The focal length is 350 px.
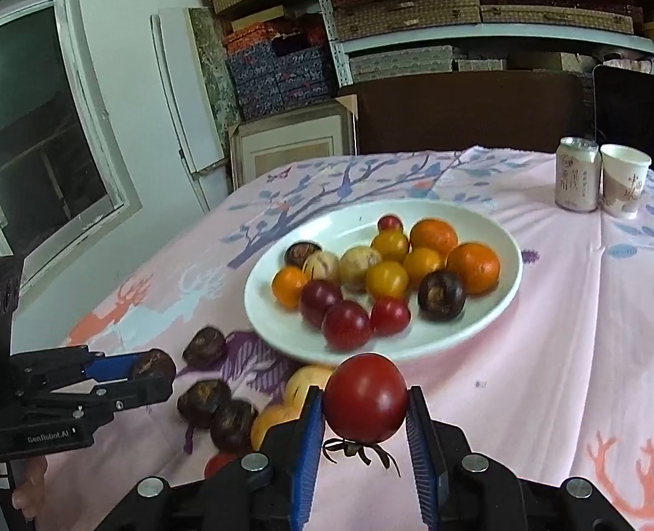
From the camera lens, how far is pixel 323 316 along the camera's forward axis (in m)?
0.28

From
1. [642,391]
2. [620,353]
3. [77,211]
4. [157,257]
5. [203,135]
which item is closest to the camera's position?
[642,391]

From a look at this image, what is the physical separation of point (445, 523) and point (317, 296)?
0.767ft

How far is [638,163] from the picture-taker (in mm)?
281

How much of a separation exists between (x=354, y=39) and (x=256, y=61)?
53.9 centimetres

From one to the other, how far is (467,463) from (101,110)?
158.2 cm

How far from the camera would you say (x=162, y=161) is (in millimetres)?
1379

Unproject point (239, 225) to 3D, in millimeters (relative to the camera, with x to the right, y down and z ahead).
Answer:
(-146, -68, 574)

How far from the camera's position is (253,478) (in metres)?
0.07

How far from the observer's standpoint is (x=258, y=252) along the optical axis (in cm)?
47.5

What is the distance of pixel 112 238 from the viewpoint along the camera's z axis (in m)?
1.22

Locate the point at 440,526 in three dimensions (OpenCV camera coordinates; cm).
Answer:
(2.2, 5.3, 5.4)

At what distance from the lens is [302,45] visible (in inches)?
56.87

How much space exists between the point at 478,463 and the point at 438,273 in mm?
213

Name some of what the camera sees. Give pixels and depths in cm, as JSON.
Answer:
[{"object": "drink can", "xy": [578, 174], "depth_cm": 34.8}, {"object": "paper cup", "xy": [624, 180], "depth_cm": 30.5}, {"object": "round tabletop", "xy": [649, 319], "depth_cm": 19.4}]

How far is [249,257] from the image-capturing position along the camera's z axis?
1.540ft

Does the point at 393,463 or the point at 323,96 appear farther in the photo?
the point at 323,96

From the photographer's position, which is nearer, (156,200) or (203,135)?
(156,200)
